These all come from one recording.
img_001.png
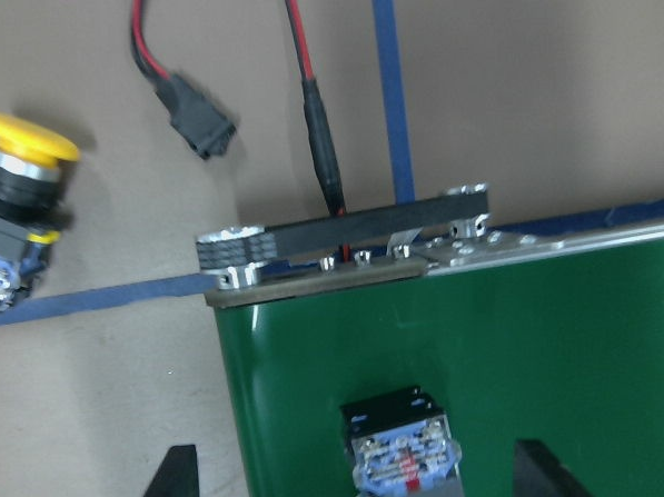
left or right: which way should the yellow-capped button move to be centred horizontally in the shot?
Right
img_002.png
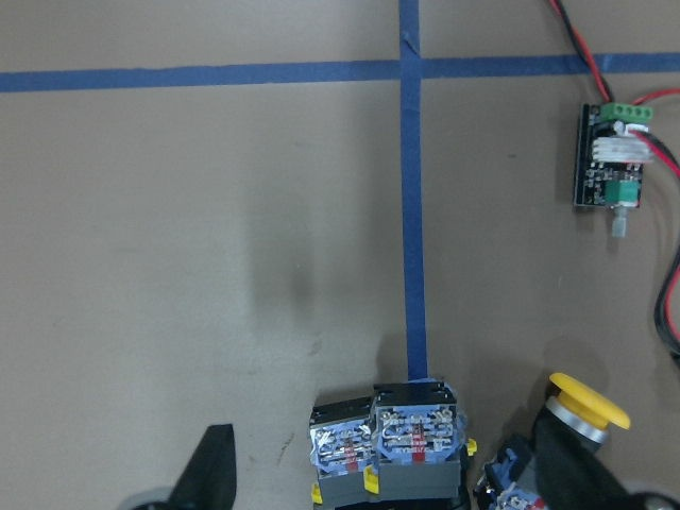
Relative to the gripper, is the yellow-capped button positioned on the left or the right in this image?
Right
